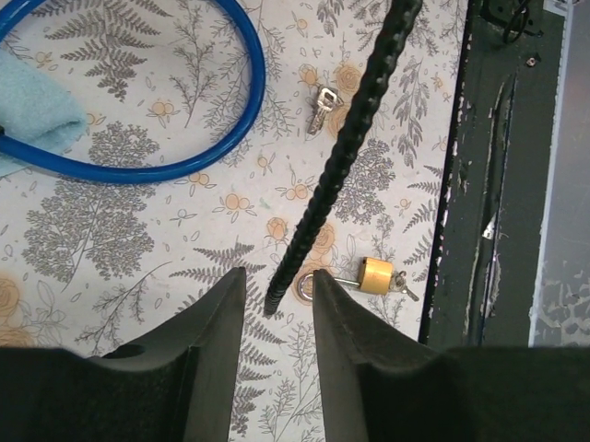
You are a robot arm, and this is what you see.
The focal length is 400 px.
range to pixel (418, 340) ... 0.380 m
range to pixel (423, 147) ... 0.388 m
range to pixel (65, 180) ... 0.292 m
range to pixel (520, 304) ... 0.408 m
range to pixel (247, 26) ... 0.331 m
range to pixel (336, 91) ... 0.361 m
